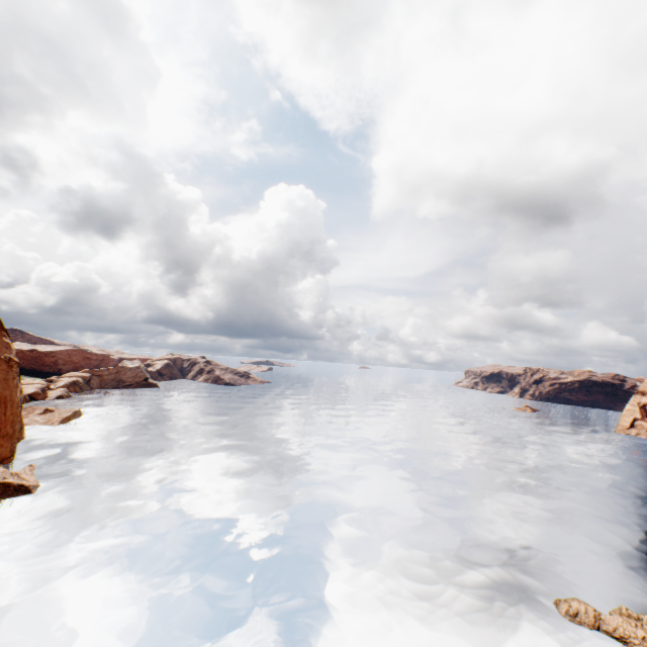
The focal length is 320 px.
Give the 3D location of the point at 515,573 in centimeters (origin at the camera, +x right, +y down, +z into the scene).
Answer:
(1473, 1924, 2488)

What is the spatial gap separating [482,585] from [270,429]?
46.8m

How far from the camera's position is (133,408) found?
246 feet

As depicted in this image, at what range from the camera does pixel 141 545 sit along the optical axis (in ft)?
83.2

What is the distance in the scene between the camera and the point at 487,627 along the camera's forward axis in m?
19.7

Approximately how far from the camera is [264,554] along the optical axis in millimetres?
25219

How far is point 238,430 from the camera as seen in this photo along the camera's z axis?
2448 inches

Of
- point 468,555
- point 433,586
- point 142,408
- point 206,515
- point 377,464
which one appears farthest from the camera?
point 142,408

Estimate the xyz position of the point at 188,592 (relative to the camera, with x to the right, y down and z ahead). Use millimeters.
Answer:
(-8689, 17346, 20828)

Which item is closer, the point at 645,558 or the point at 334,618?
the point at 334,618

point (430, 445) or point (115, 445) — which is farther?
point (430, 445)

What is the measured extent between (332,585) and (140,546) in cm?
1521

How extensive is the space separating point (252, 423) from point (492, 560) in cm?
5138

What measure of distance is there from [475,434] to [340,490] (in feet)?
154

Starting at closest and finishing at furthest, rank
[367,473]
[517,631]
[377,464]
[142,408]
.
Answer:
[517,631] < [367,473] < [377,464] < [142,408]

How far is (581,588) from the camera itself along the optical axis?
23.7 m

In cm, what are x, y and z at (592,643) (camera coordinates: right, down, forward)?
(1580, 1876, 1897)

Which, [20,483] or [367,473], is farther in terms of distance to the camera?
[367,473]

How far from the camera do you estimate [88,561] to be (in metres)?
23.1

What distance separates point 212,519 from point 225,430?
33.0 meters

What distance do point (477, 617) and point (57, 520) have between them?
33.7 metres

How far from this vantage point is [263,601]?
67.5 ft

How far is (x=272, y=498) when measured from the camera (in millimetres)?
34656
